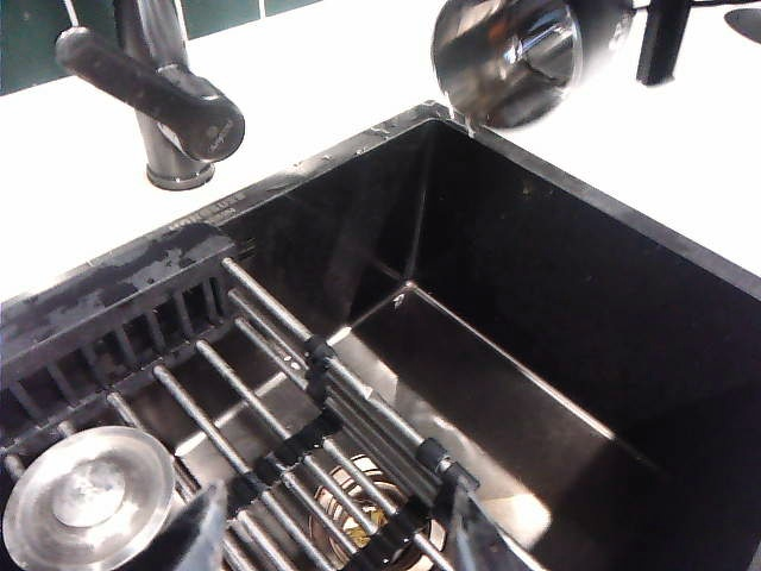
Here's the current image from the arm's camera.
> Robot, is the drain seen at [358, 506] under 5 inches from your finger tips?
No.
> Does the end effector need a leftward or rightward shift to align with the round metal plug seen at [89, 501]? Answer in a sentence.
Measured against the claw, the round metal plug seen at [89, 501] lies left.
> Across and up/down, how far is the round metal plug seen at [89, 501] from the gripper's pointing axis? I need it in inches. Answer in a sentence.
Move the gripper 6.0 inches to the left and 6.4 inches down.
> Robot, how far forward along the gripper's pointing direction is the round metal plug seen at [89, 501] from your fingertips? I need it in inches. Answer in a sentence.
The gripper's remaining advance to be level with the round metal plug seen at [89, 501] is 5.2 inches.
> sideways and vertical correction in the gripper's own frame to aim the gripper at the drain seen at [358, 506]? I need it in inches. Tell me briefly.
It's 0.4 inches to the left and 7.5 inches down.
